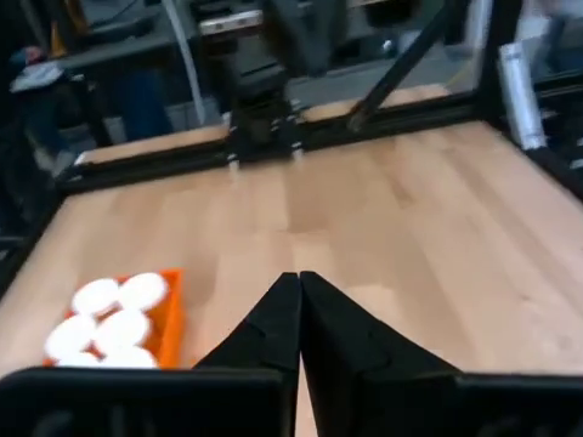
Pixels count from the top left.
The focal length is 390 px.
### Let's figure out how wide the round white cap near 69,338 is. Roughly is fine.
5 centimetres

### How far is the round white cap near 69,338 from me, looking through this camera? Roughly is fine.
35 centimetres

